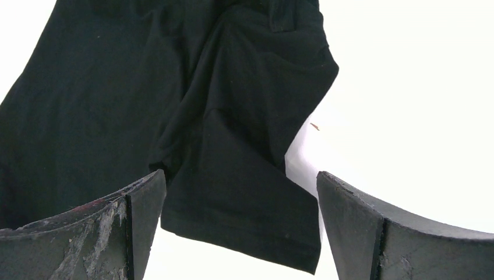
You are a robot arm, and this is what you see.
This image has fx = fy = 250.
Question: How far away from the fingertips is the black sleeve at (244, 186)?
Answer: 4.7 in

